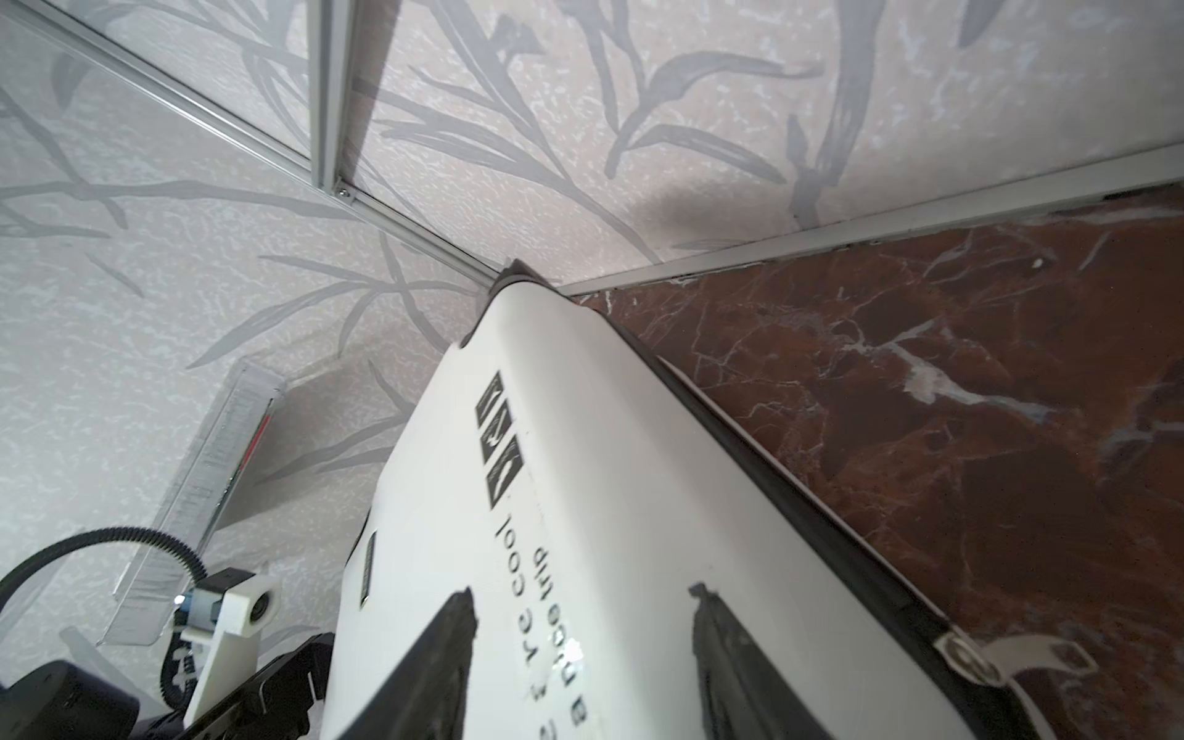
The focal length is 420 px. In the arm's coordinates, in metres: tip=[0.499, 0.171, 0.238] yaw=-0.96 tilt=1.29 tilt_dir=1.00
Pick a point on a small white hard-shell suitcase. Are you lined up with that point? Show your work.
Small white hard-shell suitcase: at (602, 576)
Where the gripper would land if it went straight down: (665, 623)
Error right in the image ≈ -0.016 m
Error up in the image ≈ 0.012 m
Image right, in the arm's axes = (cos(yaw), sin(yaw)) = (cos(-0.96), sin(-0.96)) = (0.574, -0.819)
Image up, in the arm's axes = (-sin(yaw), cos(yaw)) = (0.819, 0.574)
Move = error right * image right + error up * image up = -0.016 * (0.574, -0.819) + 0.012 * (0.819, 0.574) = (0.001, 0.020) m
Goal = tip + move = (0.499, 0.171) + (0.001, 0.020) = (0.500, 0.191) m
Length of the move = sqrt(0.001^2 + 0.020^2) = 0.02002 m
Lined up (within 0.02 m)? 0.02002 >= 0.02, so no
